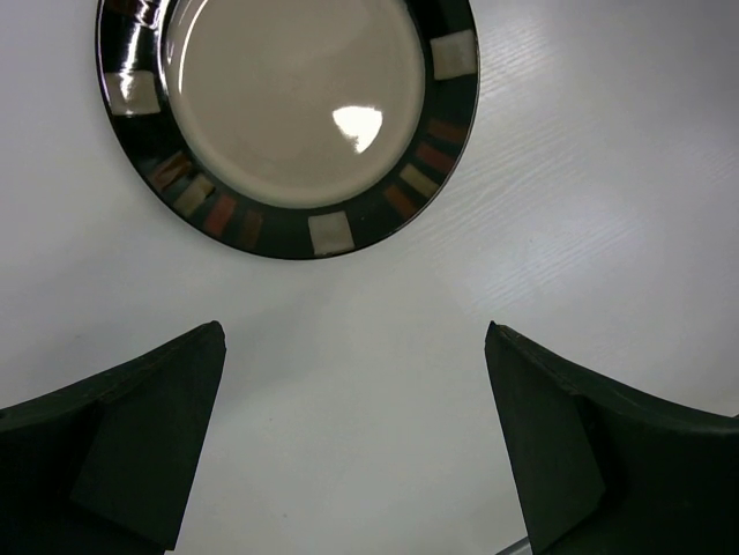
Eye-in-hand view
Measured from the camera, pixel x=237, y=310 sits behind pixel x=95, y=449 by 9.1 in.
In camera coordinates, pixel x=261, y=123 has a depth of 11.1 in.
In camera coordinates, pixel x=491, y=155 has a depth of 12.6 in.
A straight line from pixel x=409, y=244 to pixel x=374, y=325 would be 2.5 in long.
The distance from the camera to pixel x=374, y=325 comes out to 13.1 in.
